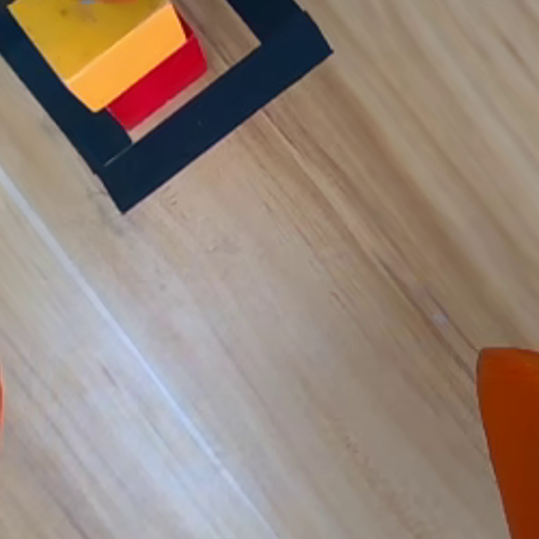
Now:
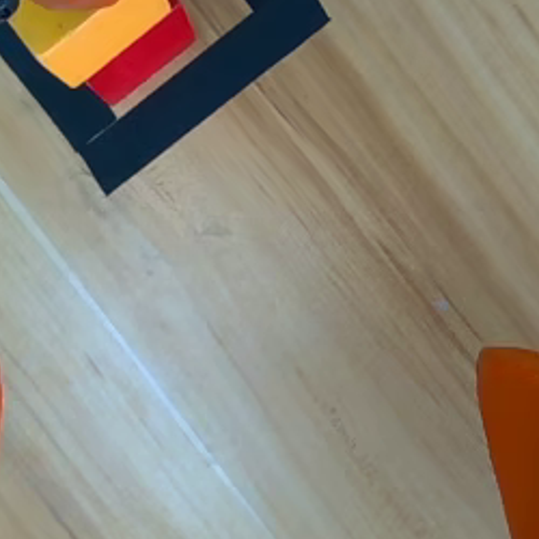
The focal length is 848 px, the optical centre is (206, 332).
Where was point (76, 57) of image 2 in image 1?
[98, 83]
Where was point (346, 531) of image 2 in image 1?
[347, 533]
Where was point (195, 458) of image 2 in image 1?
[204, 463]
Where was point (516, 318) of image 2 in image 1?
[509, 330]
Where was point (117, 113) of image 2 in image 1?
[133, 137]
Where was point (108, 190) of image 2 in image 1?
[124, 209]
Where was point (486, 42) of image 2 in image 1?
[478, 73]
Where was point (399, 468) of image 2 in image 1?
[399, 474]
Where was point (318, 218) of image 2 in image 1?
[321, 236]
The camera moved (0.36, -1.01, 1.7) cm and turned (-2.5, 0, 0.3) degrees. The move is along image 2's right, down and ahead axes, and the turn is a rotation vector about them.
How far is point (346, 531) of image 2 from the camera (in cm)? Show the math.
Same point in image 1: (347, 533)
Lens distortion: small
Corrected for the turn = (347, 533) rotated by (2.5, 0, -0.3) degrees = (347, 494)
Shift in y = 494 − 531 = -37 px
Pixels from centre = 494 − 332 = 162 px
Depth = (focal length × move down − pixels from centre × move ahead) ÷ shift = (848 × (-1.01) − 162 × 1.7) ÷ (-37) = (-856.48 − 275.4) ÷ (-37) = -1131.88 ÷ (-37) = 30.6 cm
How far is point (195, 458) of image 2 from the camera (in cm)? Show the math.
Same point in image 1: (204, 463)
Lens distortion: small
Corrected for the turn = (204, 463) rotated by (2.5, 0, -0.3) degrees = (205, 425)
Shift in y = 425 − 458 = -33 px
Pixels from centre = 425 − 332 = 93 px
Depth = (focal length × move down − pixels from centre × move ahead) ÷ shift = (848 × (-1.01) − 93 × 1.7) ÷ (-33) = (-856.48 − 158.1) ÷ (-33) = -1014.58 ÷ (-33) = 30.7 cm
